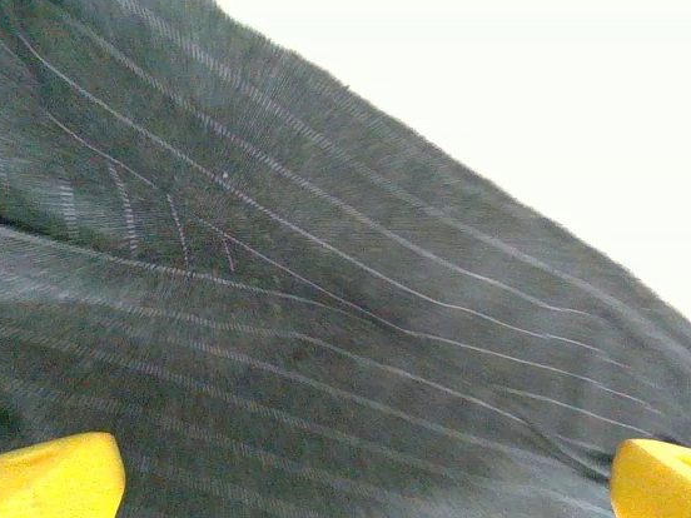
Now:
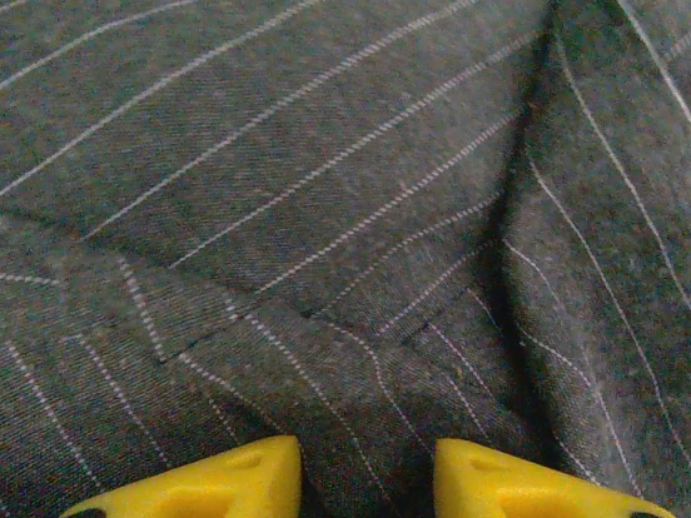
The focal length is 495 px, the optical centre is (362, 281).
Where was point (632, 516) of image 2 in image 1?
on the gripper
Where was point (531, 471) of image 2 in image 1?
on the gripper
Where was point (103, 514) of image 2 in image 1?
on the gripper
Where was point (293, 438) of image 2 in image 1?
on the gripper
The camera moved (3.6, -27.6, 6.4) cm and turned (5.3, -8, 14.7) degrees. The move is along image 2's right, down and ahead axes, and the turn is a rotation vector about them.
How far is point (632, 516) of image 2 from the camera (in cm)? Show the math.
In image 1: it moves with the camera, so can't triangulate
Depth: about 6.3 cm
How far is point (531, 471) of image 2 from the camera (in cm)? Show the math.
In image 1: it moves with the camera, so can't triangulate
Depth: about 7.6 cm
